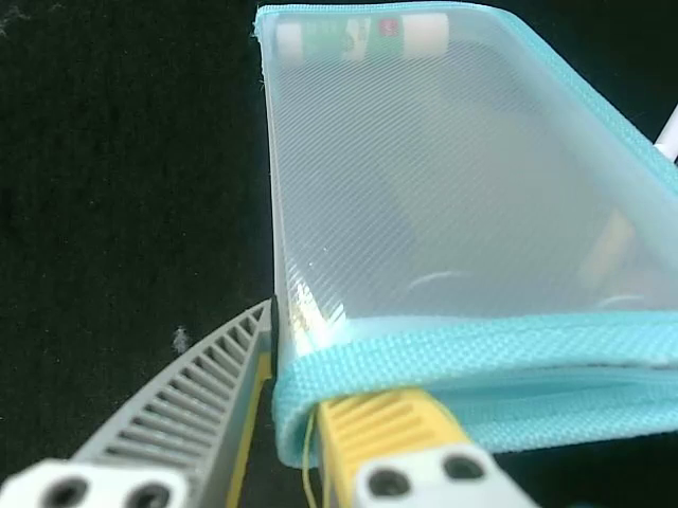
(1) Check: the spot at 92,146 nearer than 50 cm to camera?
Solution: yes
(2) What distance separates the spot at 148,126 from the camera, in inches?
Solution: Around 9.9 in.
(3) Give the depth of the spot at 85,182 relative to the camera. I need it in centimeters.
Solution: I'd estimate 24.7 cm.
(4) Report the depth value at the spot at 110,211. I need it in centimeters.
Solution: Close to 24.5 cm.
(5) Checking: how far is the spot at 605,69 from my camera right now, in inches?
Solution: 10.2 in or so.
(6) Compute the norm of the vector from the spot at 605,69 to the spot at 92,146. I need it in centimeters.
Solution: Around 27.3 cm, point to point.
